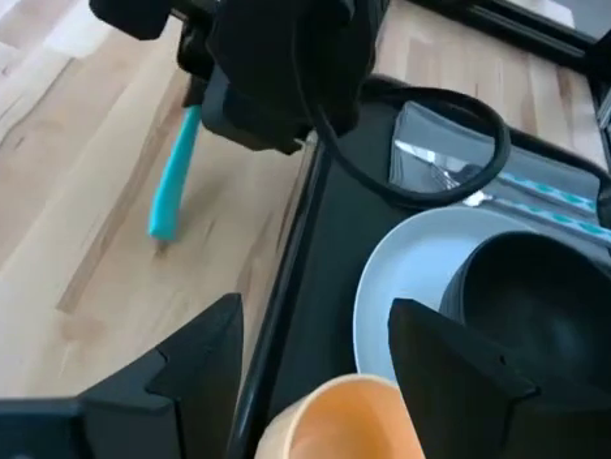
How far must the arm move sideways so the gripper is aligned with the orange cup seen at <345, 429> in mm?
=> right: 31 mm
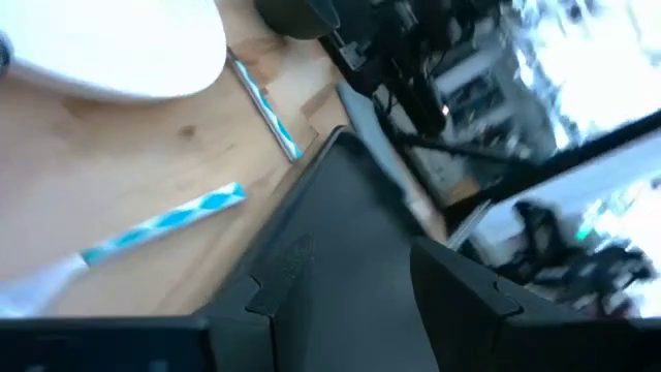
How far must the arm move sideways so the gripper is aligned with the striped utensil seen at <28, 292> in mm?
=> left: 132 mm
